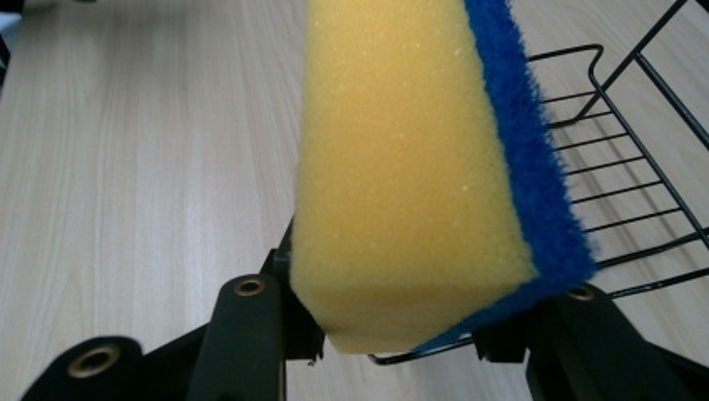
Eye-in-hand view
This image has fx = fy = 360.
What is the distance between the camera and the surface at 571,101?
Somewhere near 282 mm.
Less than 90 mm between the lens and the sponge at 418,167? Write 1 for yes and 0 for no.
1
